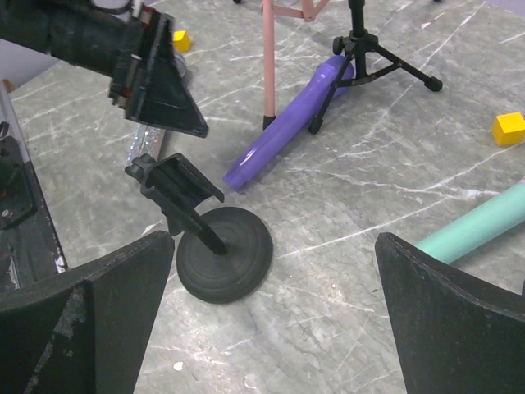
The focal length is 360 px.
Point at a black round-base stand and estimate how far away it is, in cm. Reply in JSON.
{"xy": [221, 275], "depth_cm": 39.2}
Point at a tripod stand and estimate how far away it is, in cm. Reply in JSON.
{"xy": [357, 44], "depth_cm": 43.1}
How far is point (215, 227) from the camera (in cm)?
42.3
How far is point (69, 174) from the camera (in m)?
0.55
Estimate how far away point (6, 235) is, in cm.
51.2
